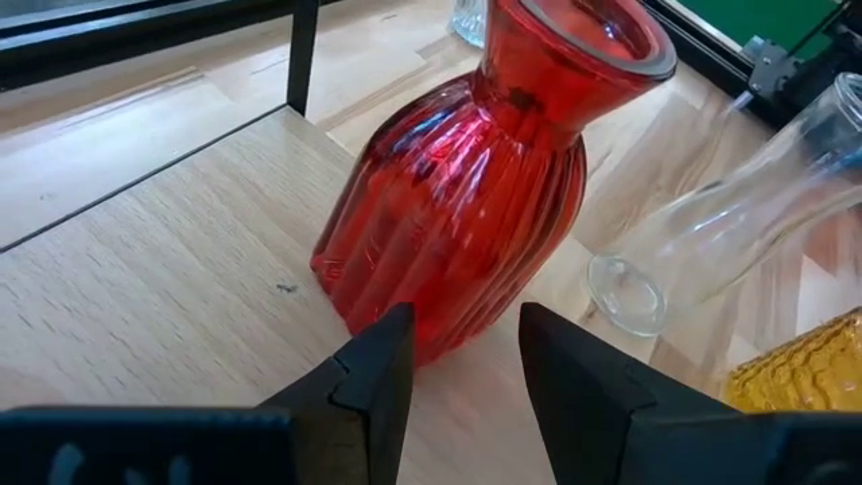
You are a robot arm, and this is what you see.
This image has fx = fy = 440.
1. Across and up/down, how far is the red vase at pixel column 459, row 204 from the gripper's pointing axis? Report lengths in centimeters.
0.4 to the left, 2.9 up
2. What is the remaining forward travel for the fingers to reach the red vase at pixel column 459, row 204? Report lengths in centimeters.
0.6
